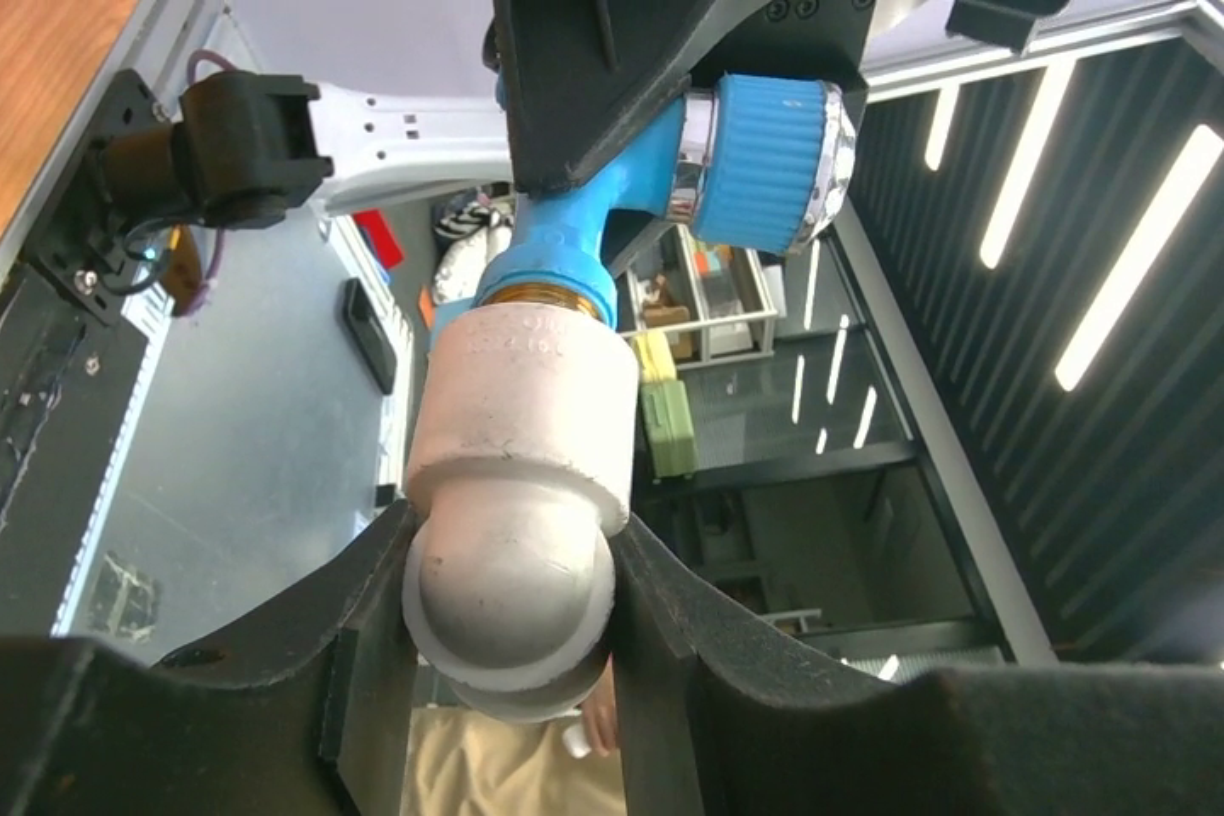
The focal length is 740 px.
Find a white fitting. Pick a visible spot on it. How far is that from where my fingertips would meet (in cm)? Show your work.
Where the fingertips would meet: at (512, 507), depth ~ 14.9 cm
White fitting: at (521, 459), depth ~ 10.6 cm
Forward = object depth - fingertip depth = 10.6 - 14.9 = -4.3 cm
Right of the fingertips ~ 0.1 cm
Down from the fingertips ~ -1.2 cm
Total distance = sqrt(forward**2 + right**2 + down**2) = sqrt((-4.3)**2 + 0.1**2 + (-1.2)**2) = 4.5 cm
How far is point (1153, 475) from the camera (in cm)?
273.1
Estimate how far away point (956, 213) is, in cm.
374.3
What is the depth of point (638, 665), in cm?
8.9
